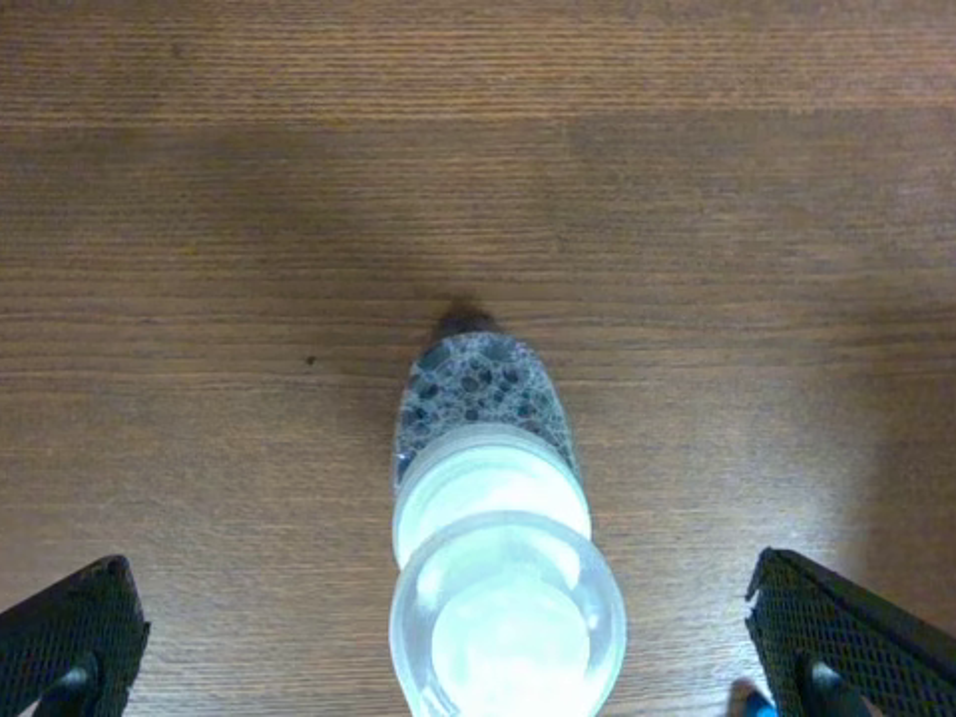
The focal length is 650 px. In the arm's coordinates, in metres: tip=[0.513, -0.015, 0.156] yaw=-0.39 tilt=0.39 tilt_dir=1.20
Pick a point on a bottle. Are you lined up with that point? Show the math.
Bottle: at (506, 608)
Going straight down, the gripper lands at: (448, 587)
Offset right in the image ≈ 0.009 m
Offset up in the image ≈ -0.003 m
Image right, in the arm's axes = (cos(yaw), sin(yaw)) = (cos(-0.39), sin(-0.39)) = (0.925, -0.380)
Image up, in the arm's axes = (-sin(yaw), cos(yaw)) = (0.380, 0.925)
Move = offset right · image right + offset up · image up = 0.009 · (0.925, -0.380) + (-0.003) · (0.380, 0.925) = (0.007, -0.006) m
New position = tip + move = (0.513, -0.015) + (0.007, -0.006) = (0.520, -0.021) m
Distance to move = √(0.007² + (-0.006)²) = 0.009 m
Lined up (within 0.02 m)? 0.009 < 0.02, so yes
